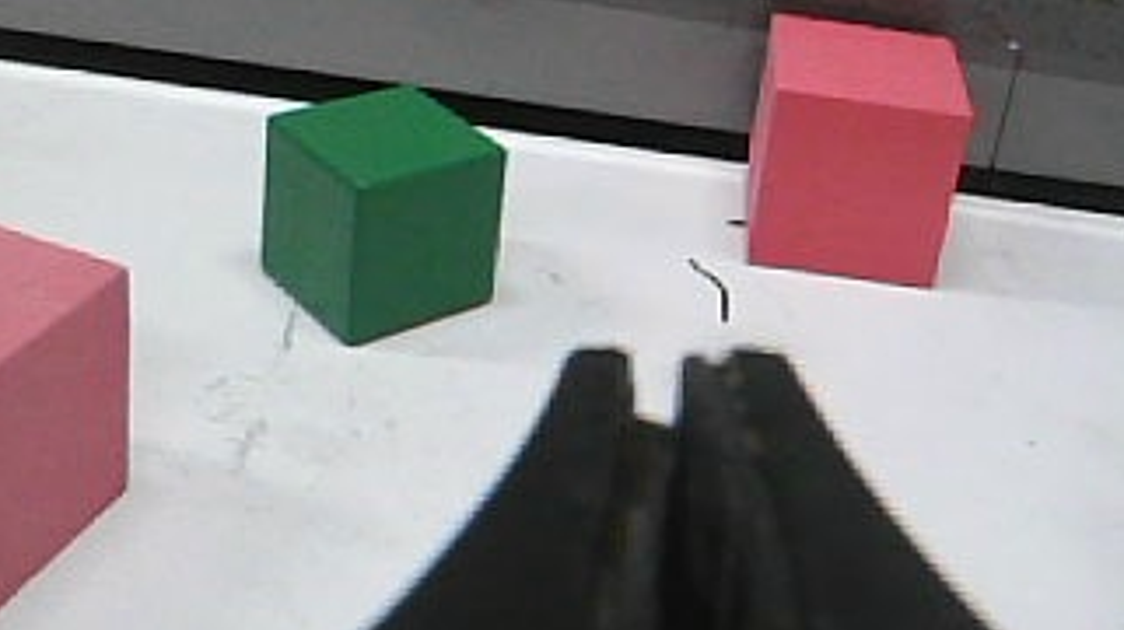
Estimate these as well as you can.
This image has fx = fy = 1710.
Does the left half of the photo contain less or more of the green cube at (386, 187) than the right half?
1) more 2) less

1)

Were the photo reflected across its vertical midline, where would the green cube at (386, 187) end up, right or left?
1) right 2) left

1)

